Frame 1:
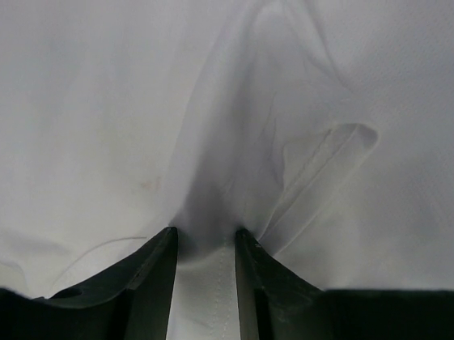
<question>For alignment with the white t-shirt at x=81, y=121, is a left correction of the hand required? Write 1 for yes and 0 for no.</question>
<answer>1</answer>
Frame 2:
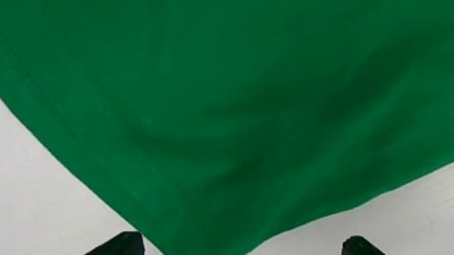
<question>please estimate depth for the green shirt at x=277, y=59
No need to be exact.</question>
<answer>~0.21 meters.</answer>
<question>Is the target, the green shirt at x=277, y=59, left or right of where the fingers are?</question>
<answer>Right.</answer>
